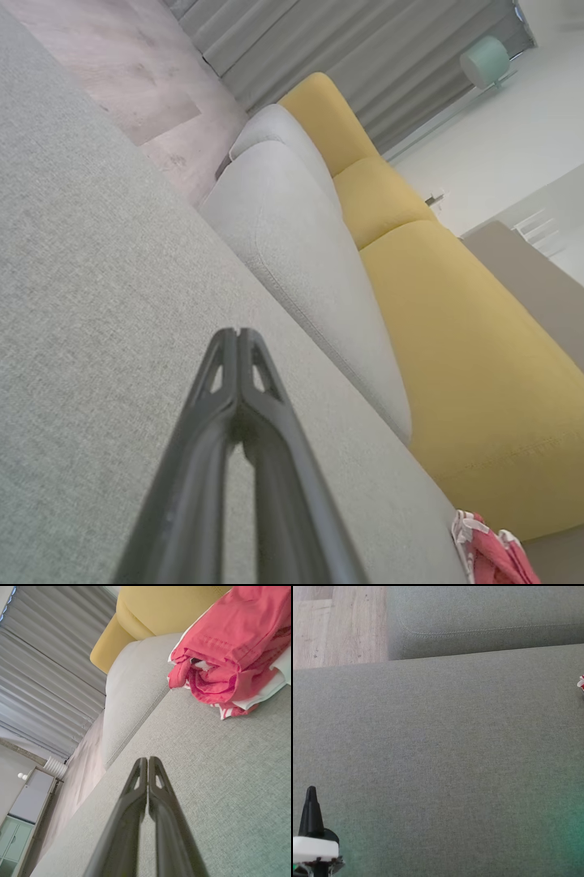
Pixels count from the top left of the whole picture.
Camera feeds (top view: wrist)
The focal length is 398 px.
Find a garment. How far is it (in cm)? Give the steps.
Location: (491, 556)
Opposite edges: (465, 560), (516, 539)
Size in pixels = sqrt((516 - 465)**2 + (560 - 539)**2) = 55 px
True size ~ 6.6 cm
Distance from the camera = focal length * true size / size in pixels = 398 * 6.6 / 55 = 47.8 cm
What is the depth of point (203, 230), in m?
0.387
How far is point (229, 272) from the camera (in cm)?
36.8
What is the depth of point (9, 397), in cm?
14.6
